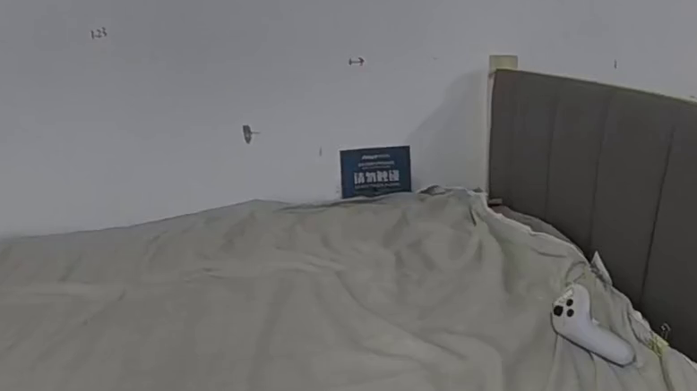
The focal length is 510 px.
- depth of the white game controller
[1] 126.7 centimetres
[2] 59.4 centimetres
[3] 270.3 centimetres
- [2]
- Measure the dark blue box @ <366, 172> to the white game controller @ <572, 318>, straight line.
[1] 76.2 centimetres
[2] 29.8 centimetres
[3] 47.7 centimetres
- [1]
